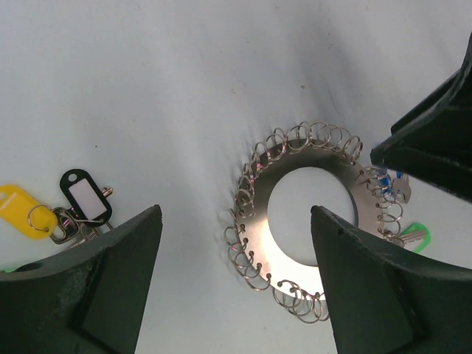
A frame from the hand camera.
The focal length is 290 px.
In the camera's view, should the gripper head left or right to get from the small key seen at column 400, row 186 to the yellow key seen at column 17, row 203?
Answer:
left
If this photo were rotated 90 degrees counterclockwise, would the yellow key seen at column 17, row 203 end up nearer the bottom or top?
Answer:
bottom
